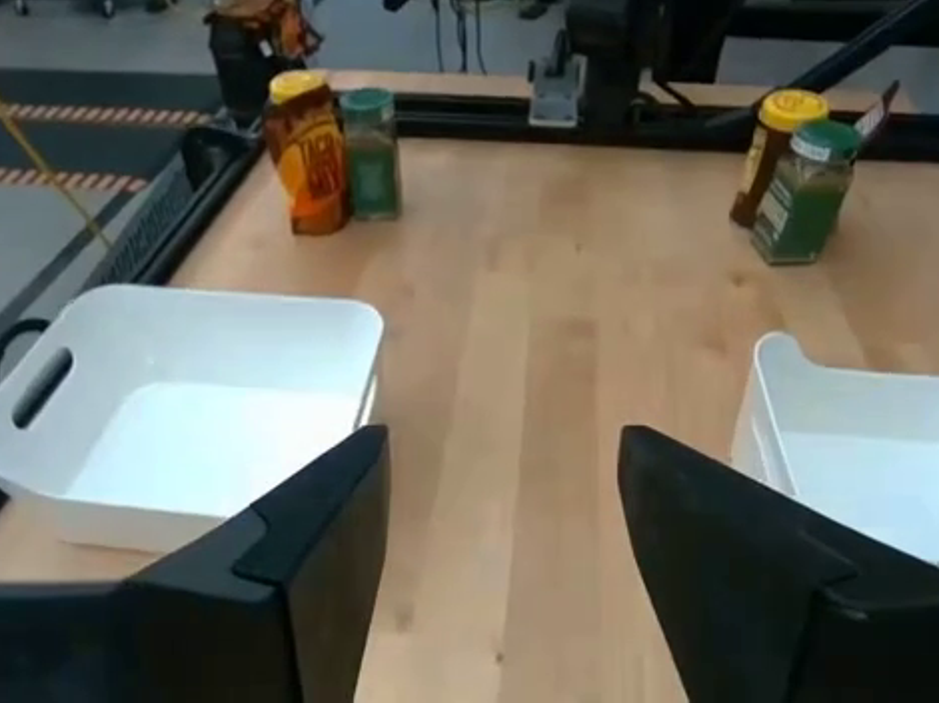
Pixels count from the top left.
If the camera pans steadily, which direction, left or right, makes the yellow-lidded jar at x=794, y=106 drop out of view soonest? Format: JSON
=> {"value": "left"}
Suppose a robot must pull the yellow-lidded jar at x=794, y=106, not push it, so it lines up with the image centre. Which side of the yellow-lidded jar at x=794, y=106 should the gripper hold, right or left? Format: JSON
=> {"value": "left"}
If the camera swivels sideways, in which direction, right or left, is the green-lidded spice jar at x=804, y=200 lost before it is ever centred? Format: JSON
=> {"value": "left"}
